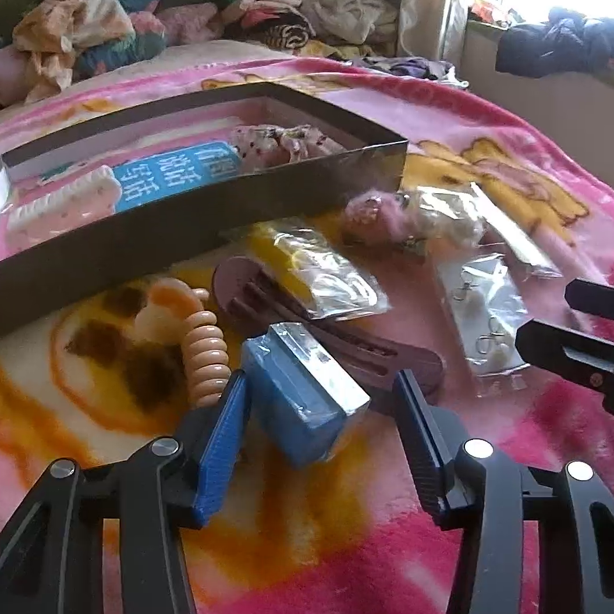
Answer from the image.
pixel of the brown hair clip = (320,325)
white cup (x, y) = Not found.
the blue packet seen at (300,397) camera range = 10.4 centimetres.
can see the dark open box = Yep.
